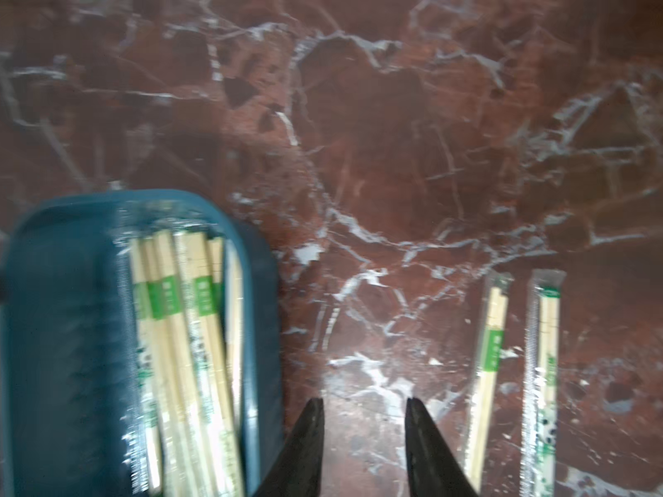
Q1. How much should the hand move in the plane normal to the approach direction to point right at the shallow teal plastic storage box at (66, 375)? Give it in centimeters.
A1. Move the gripper 21cm left and 8cm down.

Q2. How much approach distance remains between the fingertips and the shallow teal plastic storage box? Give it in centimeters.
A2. About 8cm, forward only.

